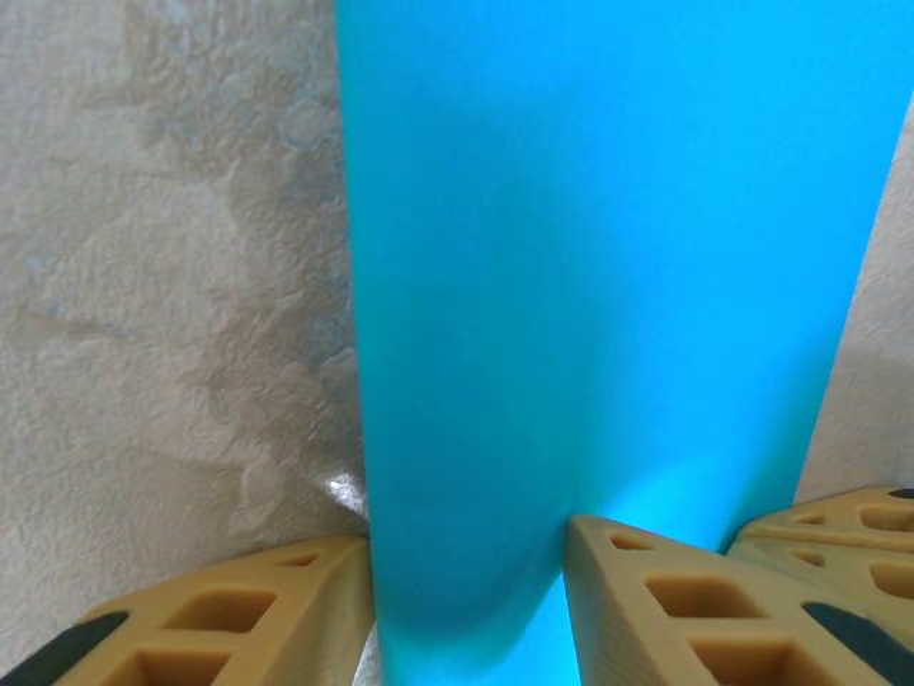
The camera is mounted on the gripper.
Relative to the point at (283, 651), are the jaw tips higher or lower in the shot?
higher
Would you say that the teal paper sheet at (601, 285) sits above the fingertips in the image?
yes
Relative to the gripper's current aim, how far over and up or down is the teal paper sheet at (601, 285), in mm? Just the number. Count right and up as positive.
[21, 44]
